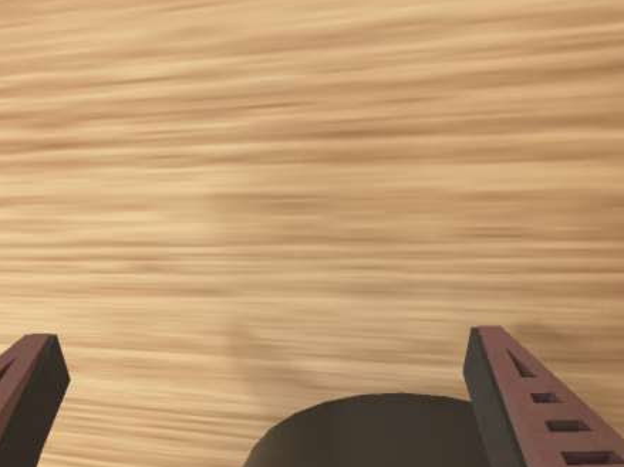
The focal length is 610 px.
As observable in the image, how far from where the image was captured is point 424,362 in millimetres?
127

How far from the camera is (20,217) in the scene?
13.6cm

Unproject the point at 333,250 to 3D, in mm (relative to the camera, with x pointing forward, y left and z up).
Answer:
(118, -4, -3)

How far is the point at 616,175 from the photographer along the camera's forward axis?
3.80 inches

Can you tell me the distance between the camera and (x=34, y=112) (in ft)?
0.393

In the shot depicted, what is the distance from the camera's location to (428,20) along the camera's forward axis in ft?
0.300

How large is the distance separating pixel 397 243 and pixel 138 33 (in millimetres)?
60

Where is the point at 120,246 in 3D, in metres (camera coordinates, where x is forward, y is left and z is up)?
(0.133, 0.042, -0.003)

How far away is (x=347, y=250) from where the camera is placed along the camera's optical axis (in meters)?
0.118

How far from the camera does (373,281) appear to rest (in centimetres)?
12.0

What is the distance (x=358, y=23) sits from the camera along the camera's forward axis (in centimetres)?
9.5

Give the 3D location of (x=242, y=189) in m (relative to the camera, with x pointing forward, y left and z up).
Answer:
(0.117, 0.013, 0.009)

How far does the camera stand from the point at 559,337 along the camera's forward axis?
0.115 m
